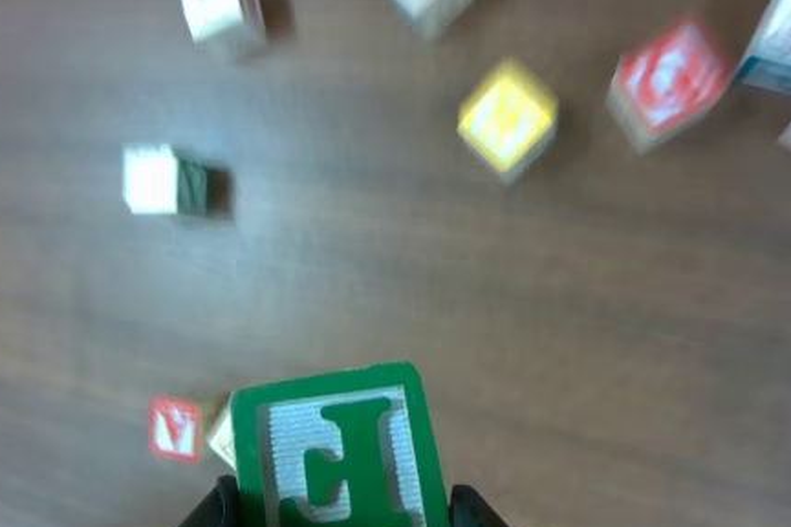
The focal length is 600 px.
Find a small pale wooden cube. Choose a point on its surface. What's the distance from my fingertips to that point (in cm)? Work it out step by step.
Where the fingertips would meet: at (346, 512), depth ≈ 9.5 cm
Small pale wooden cube: at (226, 11), depth ≈ 29.5 cm
Forward = object depth − fingertip depth = 29.5 − 9.5 = 20.0 cm
Right of the fingertips ≈ -6.0 cm
Down from the fingertips ≈ -17.6 cm
Total distance = √(forward² + right² + down²) = √(20.0² + (-6.0)² + (-17.6)²) = 27.3 cm
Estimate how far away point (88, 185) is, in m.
0.36
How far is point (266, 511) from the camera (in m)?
0.09
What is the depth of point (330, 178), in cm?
30.8
